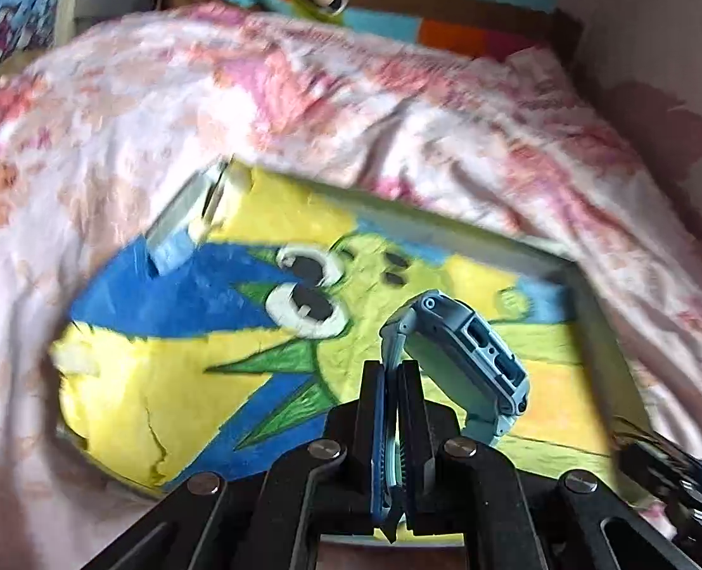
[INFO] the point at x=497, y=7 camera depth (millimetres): 1136
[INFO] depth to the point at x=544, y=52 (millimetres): 1145
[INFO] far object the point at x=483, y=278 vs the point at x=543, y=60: point at x=543, y=60
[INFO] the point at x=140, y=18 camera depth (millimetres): 571
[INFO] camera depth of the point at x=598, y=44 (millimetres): 1212
